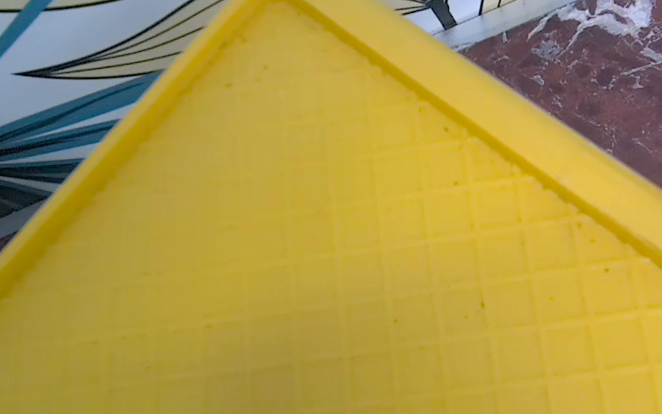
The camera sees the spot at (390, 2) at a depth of 38.7 cm.
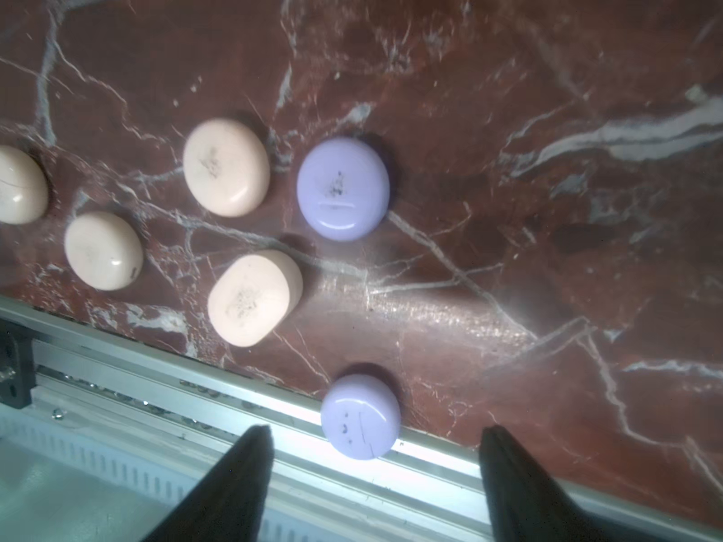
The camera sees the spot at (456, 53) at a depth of 14.5 cm.
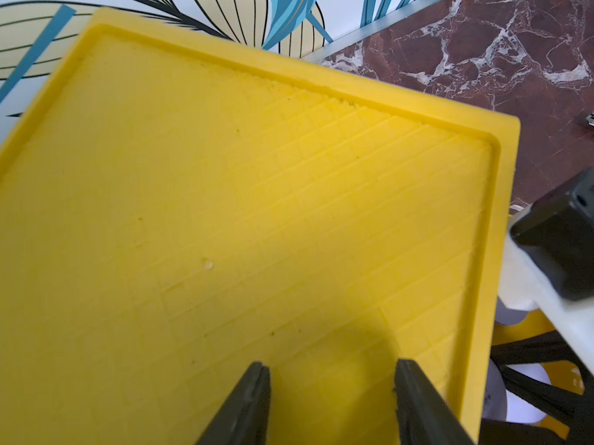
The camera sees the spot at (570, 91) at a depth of 34.3 cm.
